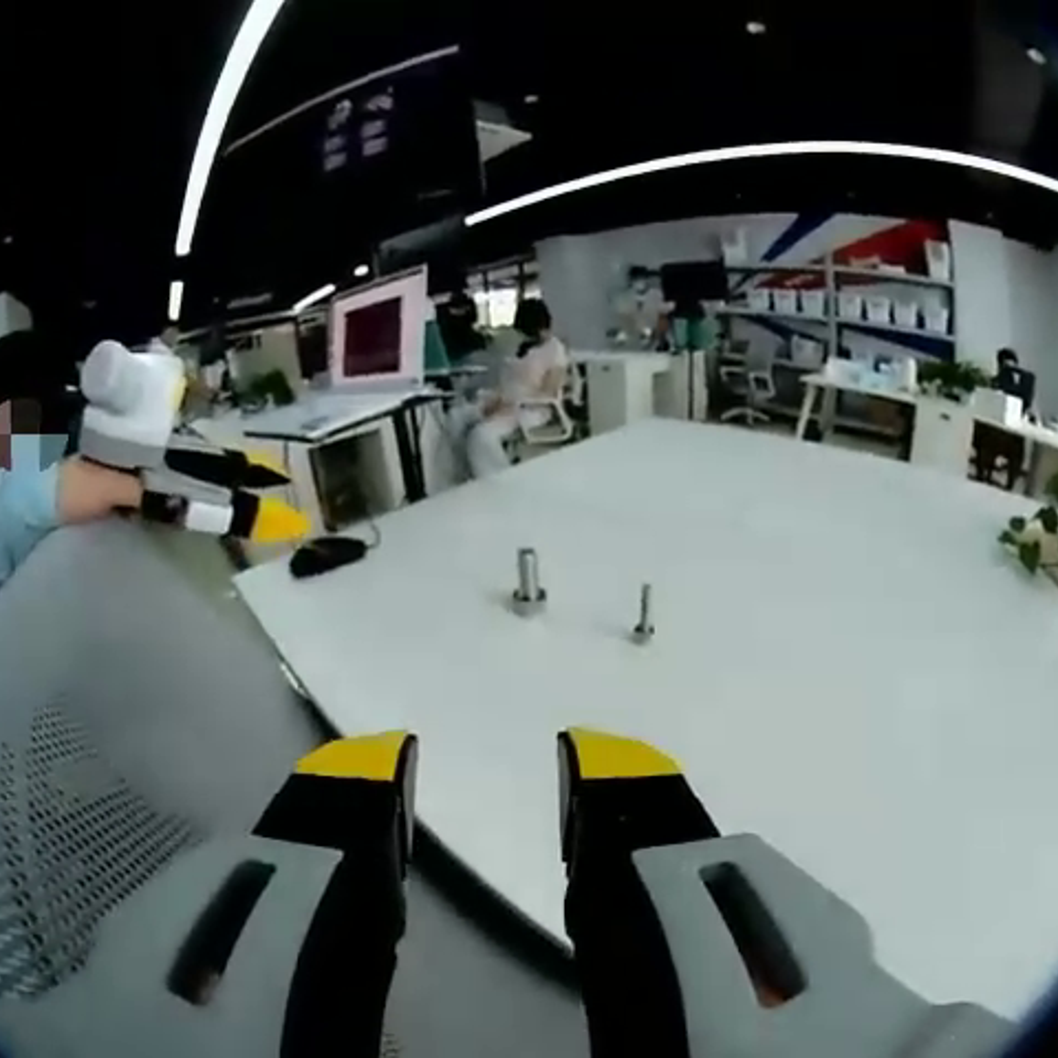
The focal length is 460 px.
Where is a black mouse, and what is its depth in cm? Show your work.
Pixel: (318, 556)
Endpoints: (289, 567), (362, 540)
Size in the image = √((362 − 289)² + (567 − 540)²) = 78 px
True size ≈ 10.8 cm
Depth = focal length × true size ÷ size in the image = 460 × 10.8 ÷ 78 = 63.7 cm
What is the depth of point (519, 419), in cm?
235.7
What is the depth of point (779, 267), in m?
4.021
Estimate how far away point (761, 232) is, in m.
4.040
